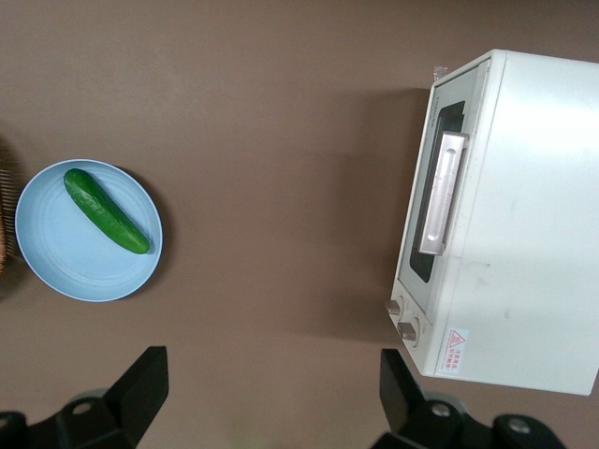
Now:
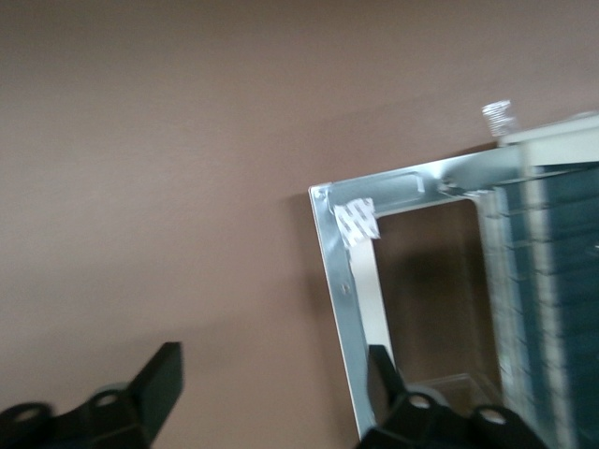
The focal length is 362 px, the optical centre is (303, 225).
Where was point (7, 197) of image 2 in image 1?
[155, 20]
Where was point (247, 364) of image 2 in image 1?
[254, 168]
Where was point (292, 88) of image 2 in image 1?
[334, 17]
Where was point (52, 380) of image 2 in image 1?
[141, 137]
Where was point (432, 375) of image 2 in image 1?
[355, 213]
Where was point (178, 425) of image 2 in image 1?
[202, 190]
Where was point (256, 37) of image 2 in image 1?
out of view
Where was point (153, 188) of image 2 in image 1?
[238, 46]
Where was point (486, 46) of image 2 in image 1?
[448, 33]
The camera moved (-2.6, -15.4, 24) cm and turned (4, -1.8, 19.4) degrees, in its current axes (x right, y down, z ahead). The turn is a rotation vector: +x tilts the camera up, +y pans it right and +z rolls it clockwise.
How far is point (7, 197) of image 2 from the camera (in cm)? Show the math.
In image 1: (155, 20)
Lens distortion: small
With the camera's turn undone = (155, 20) rotated by (-4, 1.8, -19.4) degrees = (120, 110)
Parallax in x = 120 - 7 = 113 px
Pixels from centre = 120 - 303 = -183 px
Depth = (focal length * move right - pixels from centre * move ahead) / parallax = (362 * (-2.6) - (-183) * 24) / 113 = (-941.2 - (-4392)) / 113 = 3450.8 / 113 = 30.5 cm
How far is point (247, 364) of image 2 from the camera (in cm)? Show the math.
In image 1: (254, 168)
Lens distortion: small
With the camera's turn undone = (254, 168) rotated by (-4, 1.8, -19.4) degrees = (254, 211)
Parallax in y = 211 - 364 = -153 px
Pixels from centre = 211 - 225 = -14 px
Depth = (focal length * move down - pixels from centre * move ahead) / parallax = (362 * (-15.4) - (-14) * 24) / (-153) = (-5574.8 - (-336)) / (-153) = -5238.8 / (-153) = 34.2 cm
